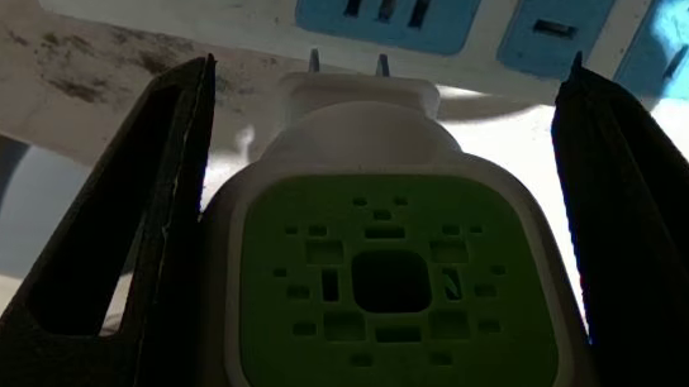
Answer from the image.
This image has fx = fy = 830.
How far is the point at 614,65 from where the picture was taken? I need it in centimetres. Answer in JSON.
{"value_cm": 16.8}
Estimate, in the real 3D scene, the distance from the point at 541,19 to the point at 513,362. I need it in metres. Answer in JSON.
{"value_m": 0.095}
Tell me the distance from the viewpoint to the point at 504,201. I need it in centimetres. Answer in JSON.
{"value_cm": 9.7}
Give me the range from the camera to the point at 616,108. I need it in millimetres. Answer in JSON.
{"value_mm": 104}
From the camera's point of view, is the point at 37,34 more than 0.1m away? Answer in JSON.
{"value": true}
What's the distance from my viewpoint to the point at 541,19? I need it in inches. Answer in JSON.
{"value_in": 6.4}
